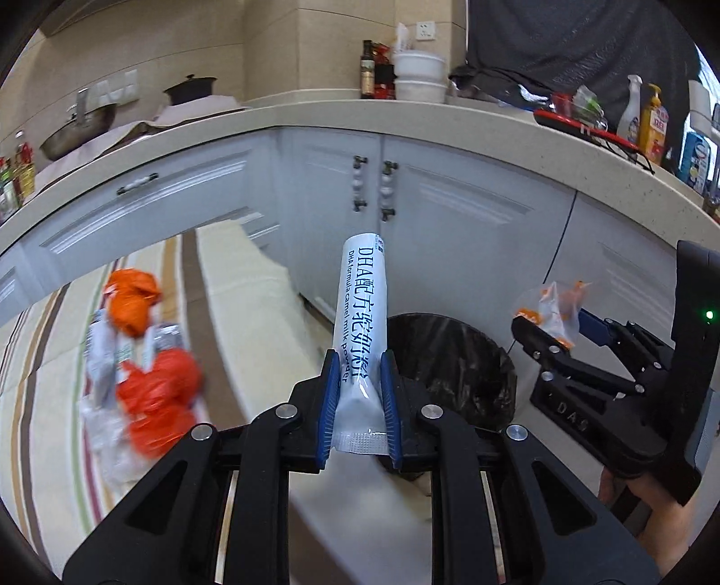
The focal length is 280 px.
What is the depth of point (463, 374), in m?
0.464
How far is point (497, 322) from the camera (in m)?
0.443
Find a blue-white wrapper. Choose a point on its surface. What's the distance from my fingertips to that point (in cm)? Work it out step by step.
Where the fingertips would meet: pixel (360, 363), depth ≈ 13.1 cm
Blue-white wrapper: pixel (361, 317), depth ≈ 13.2 cm
Forward = object depth − fingertip depth = 13.2 − 13.1 = 0.1 cm
Right of the fingertips ≈ 0.0 cm
Down from the fingertips ≈ -2.2 cm
Total distance = √(forward² + right² + down²) = √(0.1² + 0.0² + (-2.2)²) = 2.2 cm
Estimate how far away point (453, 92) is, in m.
0.746
